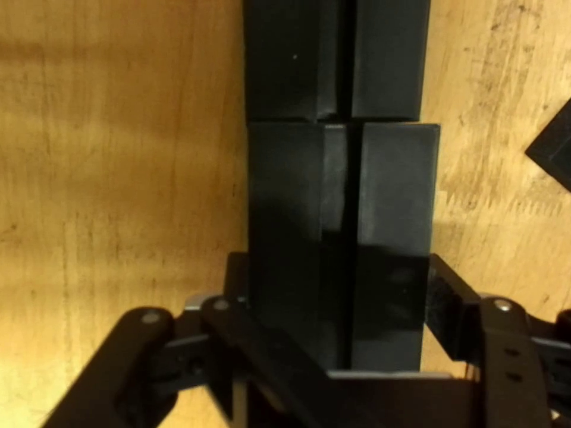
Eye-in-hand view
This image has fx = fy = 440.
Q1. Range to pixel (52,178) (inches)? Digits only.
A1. 6.4

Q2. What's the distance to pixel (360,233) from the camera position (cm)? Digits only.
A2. 14.2

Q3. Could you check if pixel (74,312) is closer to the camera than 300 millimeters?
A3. yes

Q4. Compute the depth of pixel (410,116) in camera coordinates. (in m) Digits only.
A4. 0.142

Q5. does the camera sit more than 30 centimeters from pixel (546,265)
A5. no

